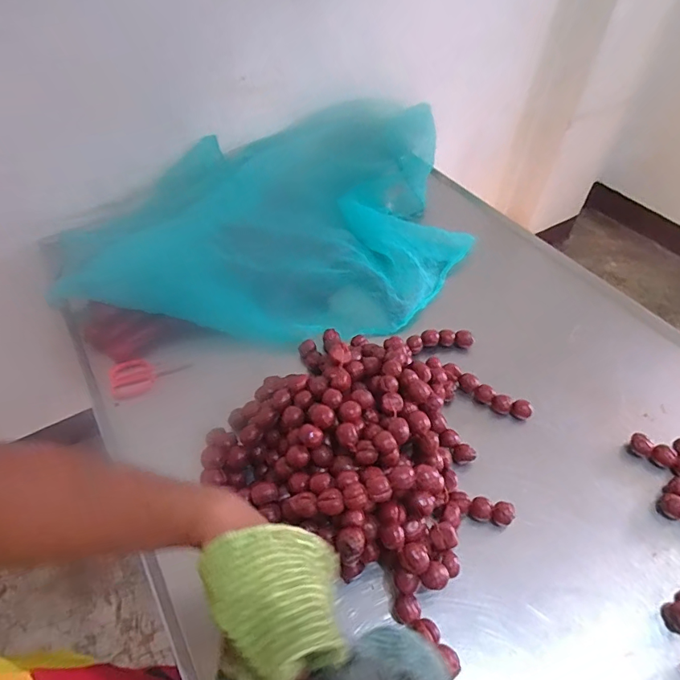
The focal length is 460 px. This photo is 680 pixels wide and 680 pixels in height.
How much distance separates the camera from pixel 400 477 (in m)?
0.617

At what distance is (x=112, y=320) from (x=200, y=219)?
1.004 feet

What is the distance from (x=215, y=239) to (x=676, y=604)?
101.5 cm

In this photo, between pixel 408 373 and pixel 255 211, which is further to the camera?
pixel 255 211

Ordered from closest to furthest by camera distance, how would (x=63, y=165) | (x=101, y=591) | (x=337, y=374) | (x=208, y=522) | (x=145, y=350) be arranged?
(x=208, y=522), (x=337, y=374), (x=145, y=350), (x=63, y=165), (x=101, y=591)

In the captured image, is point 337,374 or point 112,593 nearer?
point 337,374

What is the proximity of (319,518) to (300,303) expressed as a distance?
0.486 meters

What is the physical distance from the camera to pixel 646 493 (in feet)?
2.478

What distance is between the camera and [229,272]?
0.992m

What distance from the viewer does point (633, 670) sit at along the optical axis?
58.7 centimetres

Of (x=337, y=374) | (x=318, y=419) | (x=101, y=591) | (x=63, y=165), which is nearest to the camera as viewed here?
(x=318, y=419)

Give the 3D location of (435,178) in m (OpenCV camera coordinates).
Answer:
(0.334, -0.565, 1.607)

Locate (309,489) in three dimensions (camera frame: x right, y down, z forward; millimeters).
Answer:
(-41, 204, 625)

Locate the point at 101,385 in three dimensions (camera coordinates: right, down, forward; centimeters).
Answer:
(-44.9, 8.6, 86.4)

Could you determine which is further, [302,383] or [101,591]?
[101,591]

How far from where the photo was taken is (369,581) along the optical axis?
65.1 centimetres

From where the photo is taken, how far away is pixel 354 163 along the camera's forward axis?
47.31 inches

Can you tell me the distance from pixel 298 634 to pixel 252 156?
1.065 m

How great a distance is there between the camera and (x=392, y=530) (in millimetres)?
604

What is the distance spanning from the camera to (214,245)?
1010 mm

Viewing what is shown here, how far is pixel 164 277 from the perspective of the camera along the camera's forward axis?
3.146 feet

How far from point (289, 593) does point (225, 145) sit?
1.380 m

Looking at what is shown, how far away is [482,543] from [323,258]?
63.2cm
